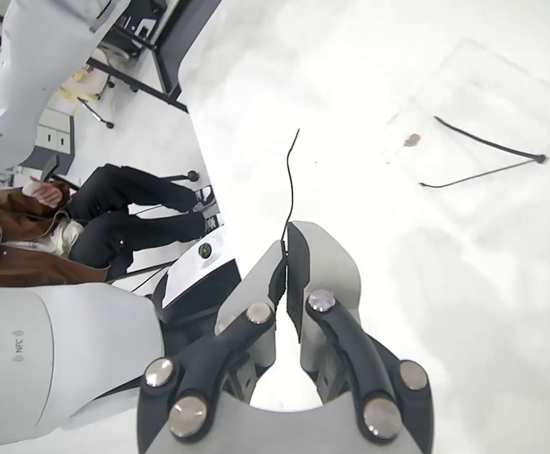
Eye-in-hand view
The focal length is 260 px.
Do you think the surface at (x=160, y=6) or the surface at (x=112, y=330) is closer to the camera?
The surface at (x=112, y=330) is the nearer one.

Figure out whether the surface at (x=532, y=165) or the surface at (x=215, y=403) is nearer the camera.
Going with the surface at (x=215, y=403).

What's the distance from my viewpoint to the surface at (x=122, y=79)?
79.7 centimeters or so.

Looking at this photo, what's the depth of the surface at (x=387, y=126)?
That's 24.0 centimeters.

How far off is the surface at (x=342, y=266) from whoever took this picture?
It's roughly 9.1 centimeters from the lens.

